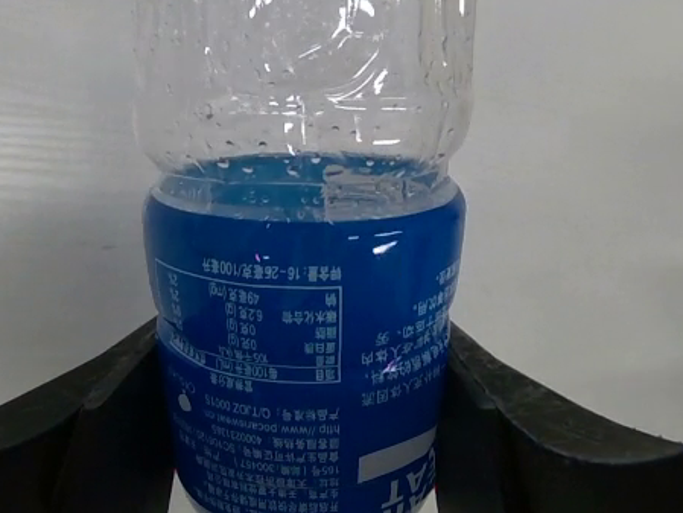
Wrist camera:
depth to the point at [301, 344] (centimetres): 9.5
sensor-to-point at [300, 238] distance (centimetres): 9.0
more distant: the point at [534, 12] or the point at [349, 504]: point at [534, 12]
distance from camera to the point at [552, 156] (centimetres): 28.6
